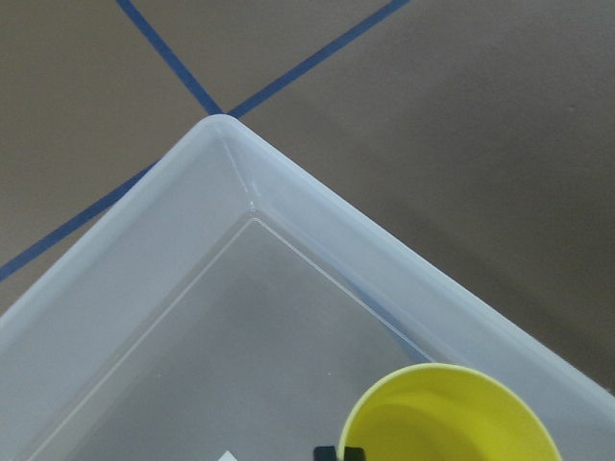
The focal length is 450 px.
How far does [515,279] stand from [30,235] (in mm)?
341

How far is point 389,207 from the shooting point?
313mm

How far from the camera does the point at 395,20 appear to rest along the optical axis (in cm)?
36.7

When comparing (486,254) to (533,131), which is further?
(533,131)

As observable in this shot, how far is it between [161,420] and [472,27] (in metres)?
0.369

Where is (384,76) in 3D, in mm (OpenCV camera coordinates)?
(60, -123, 350)

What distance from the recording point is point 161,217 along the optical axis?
0.243m

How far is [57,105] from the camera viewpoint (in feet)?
1.188

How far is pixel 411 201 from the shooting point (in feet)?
1.031

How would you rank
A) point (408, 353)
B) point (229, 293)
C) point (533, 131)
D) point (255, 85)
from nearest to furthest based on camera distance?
point (408, 353) → point (229, 293) → point (533, 131) → point (255, 85)

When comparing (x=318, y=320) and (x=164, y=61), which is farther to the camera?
(x=164, y=61)

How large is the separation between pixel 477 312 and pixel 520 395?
0.084 meters

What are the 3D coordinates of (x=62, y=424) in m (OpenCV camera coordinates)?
(-0.153, 0.120, 0.278)

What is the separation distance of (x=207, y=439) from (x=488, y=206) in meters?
0.238

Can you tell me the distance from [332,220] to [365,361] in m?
0.102

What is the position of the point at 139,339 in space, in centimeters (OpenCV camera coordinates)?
(-11.0, 7.0, 29.3)

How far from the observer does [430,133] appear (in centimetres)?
33.1

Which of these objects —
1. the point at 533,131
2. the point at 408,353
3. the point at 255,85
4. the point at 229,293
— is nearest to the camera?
the point at 408,353

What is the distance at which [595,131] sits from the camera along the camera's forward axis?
0.323 m

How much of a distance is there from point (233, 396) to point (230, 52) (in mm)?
267

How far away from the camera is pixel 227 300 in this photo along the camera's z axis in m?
0.298

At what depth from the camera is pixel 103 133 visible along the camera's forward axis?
350 mm

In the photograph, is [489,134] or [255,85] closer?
[489,134]
